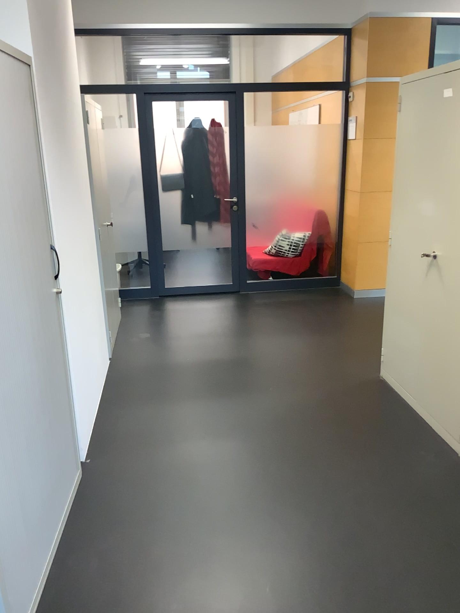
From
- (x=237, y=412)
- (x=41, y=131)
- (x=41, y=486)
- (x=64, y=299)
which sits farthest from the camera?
(x=237, y=412)

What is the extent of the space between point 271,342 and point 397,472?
71.8 inches

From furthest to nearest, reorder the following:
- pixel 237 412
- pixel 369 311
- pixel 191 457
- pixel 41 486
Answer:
pixel 369 311
pixel 237 412
pixel 191 457
pixel 41 486

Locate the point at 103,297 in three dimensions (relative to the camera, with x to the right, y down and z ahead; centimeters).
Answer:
(-91, -2, 369)

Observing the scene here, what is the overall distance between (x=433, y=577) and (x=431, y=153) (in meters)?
2.00

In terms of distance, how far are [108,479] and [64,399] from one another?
1.75 feet

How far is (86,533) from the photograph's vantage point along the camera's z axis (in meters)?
2.11

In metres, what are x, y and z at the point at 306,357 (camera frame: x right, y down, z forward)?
(0.59, 0.43, 3.86)

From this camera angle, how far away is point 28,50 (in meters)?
1.87

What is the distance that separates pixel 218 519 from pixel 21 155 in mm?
1646

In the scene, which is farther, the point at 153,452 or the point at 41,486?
the point at 153,452

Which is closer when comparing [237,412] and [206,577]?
[206,577]

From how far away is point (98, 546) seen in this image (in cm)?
205

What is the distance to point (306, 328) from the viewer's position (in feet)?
14.6

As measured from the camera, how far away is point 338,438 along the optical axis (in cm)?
276

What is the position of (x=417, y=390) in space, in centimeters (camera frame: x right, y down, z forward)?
(109, 53, 296)

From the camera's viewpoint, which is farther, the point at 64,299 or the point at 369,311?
the point at 369,311

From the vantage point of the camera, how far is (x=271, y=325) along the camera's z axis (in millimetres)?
4527

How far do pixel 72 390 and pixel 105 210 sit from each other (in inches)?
74.5

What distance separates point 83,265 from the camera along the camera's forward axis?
3.06 meters

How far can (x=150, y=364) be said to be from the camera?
3.80 meters

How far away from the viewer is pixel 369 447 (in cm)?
266

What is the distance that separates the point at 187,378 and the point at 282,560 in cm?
174
